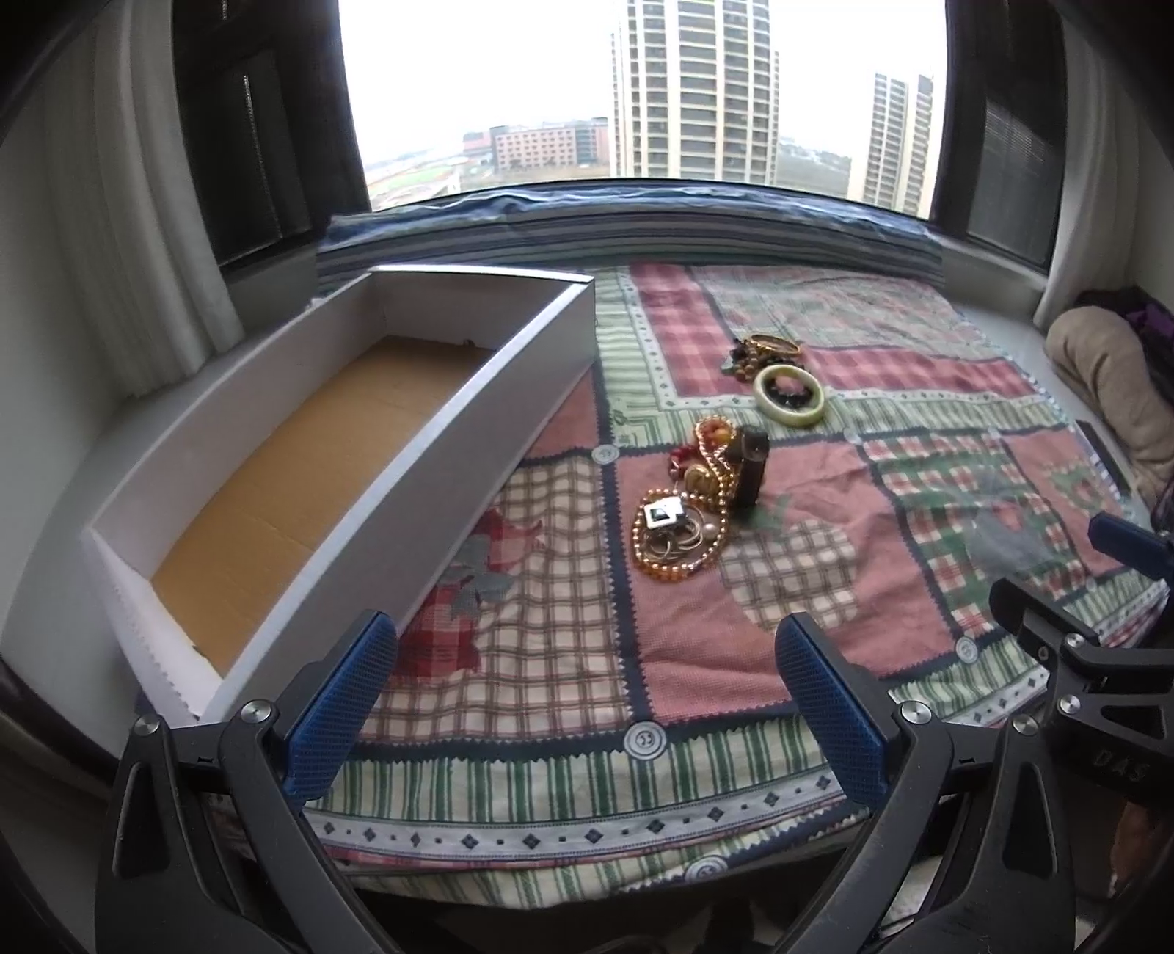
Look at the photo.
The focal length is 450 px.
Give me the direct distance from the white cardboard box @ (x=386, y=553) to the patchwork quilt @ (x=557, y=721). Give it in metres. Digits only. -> 0.138
